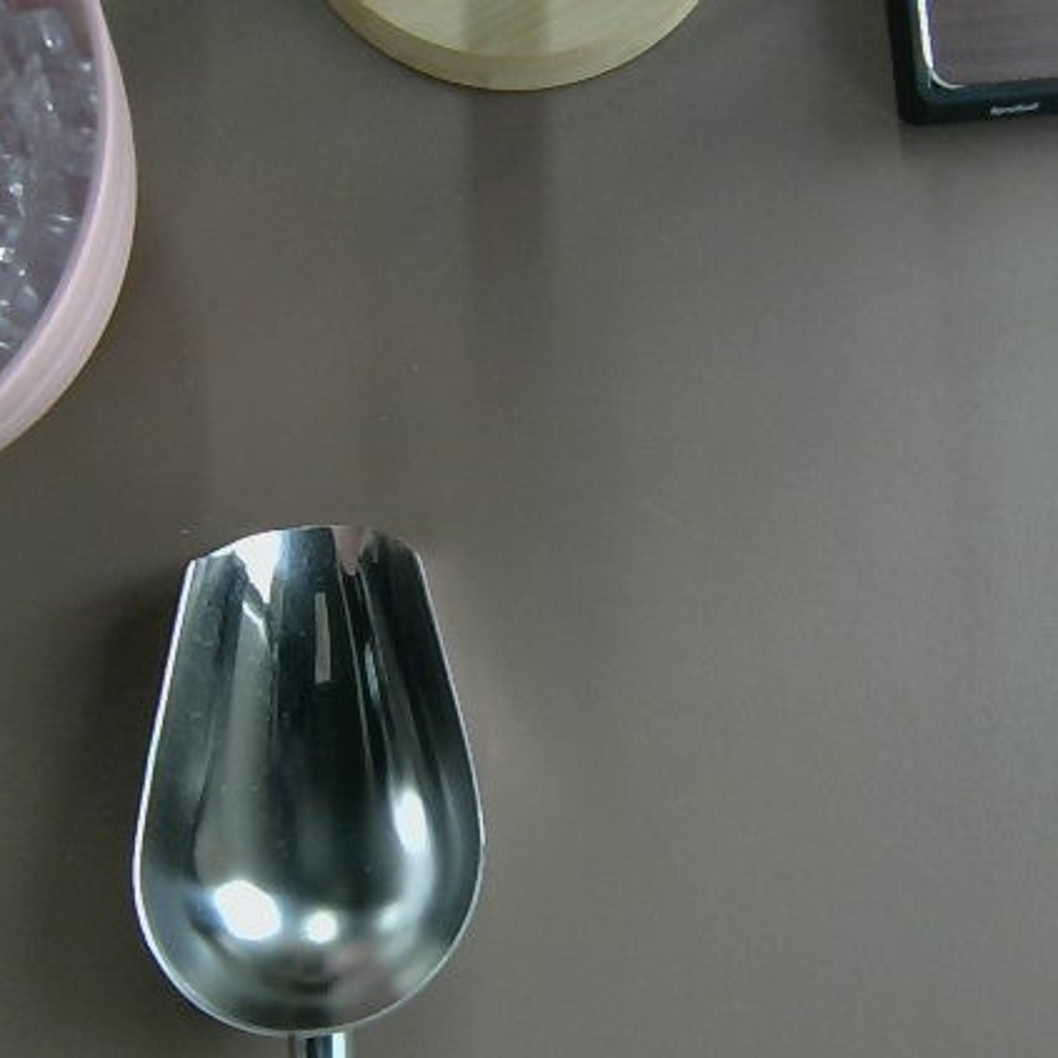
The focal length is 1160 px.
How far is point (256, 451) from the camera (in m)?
0.364
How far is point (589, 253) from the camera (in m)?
0.368
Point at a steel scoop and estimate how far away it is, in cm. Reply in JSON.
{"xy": [308, 849], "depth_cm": 33.6}
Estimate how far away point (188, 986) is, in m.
0.315
